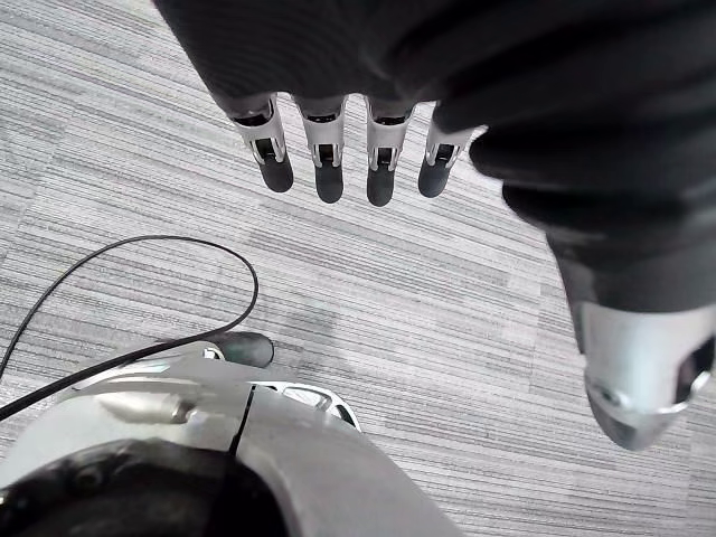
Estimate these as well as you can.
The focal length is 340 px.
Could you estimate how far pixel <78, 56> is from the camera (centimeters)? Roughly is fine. Around 60 cm.
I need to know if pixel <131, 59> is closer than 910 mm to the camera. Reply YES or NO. YES.
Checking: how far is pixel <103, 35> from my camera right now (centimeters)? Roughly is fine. Around 62 cm.
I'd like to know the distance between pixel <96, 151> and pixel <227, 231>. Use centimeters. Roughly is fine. Around 25 cm.
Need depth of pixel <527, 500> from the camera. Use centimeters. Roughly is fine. Around 73 cm.
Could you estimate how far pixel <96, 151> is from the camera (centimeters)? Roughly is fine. Around 59 cm.
